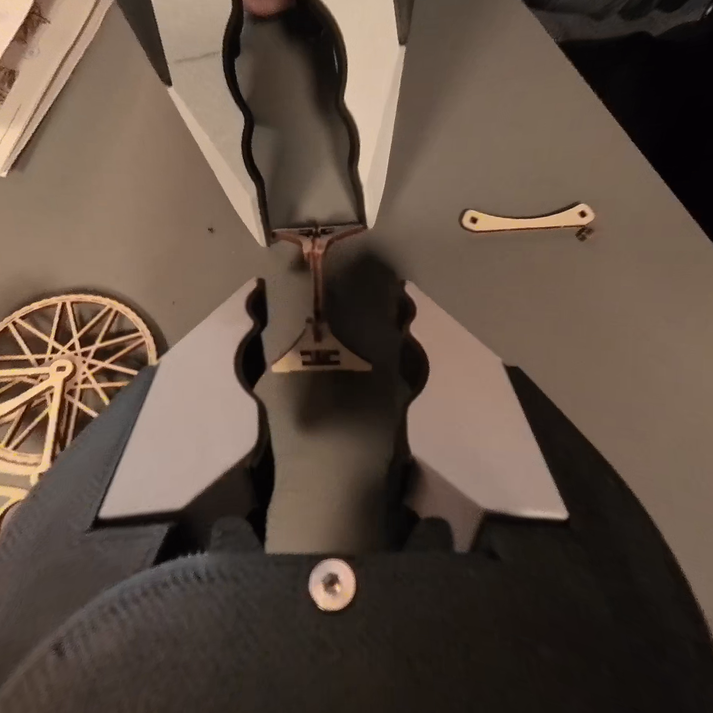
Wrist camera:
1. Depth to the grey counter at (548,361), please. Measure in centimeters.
around 16.2 cm
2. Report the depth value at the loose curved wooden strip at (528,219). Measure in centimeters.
around 16.7 cm
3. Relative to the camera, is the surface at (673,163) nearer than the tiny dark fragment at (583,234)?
no
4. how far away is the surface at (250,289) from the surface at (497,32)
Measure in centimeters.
around 18.8 cm
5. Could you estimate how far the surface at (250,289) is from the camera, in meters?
around 0.120 m
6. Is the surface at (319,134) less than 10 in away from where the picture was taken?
yes
